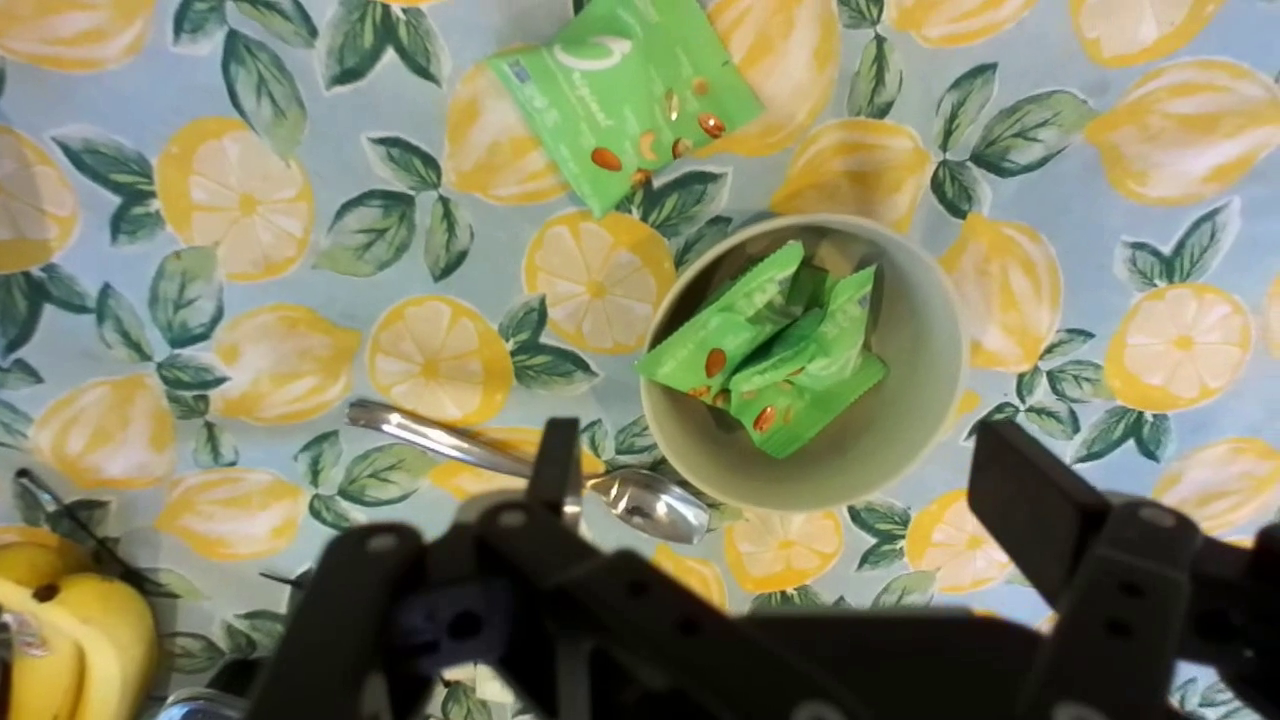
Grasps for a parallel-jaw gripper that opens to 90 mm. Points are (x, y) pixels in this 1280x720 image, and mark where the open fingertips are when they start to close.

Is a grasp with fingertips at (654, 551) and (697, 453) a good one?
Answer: No

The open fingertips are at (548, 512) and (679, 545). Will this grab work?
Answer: No

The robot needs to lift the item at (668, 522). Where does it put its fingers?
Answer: [[614, 442], [685, 553]]

